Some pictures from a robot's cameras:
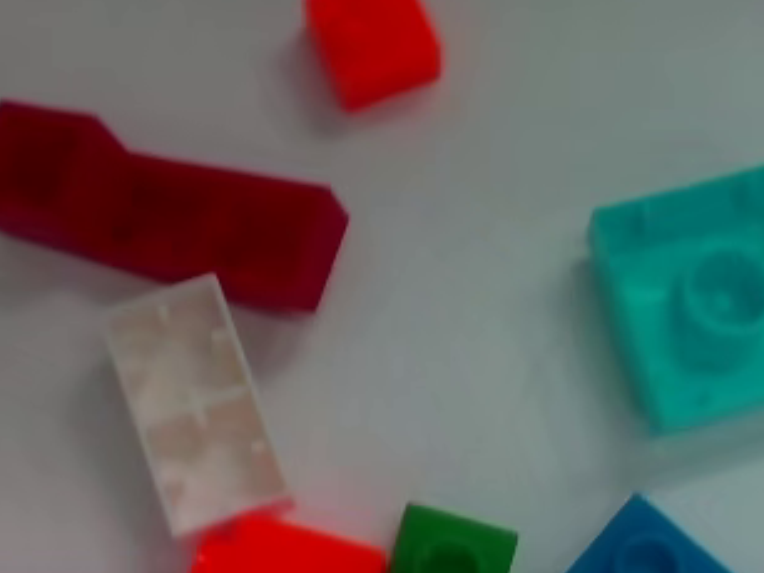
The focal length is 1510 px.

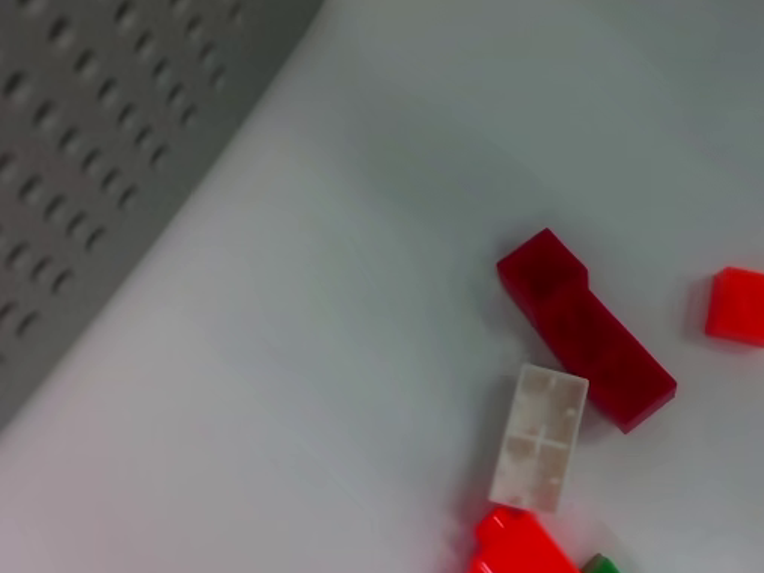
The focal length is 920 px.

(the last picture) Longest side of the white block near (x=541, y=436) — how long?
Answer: 3.1 centimetres.
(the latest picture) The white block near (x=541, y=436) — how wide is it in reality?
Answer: 1.6 centimetres.
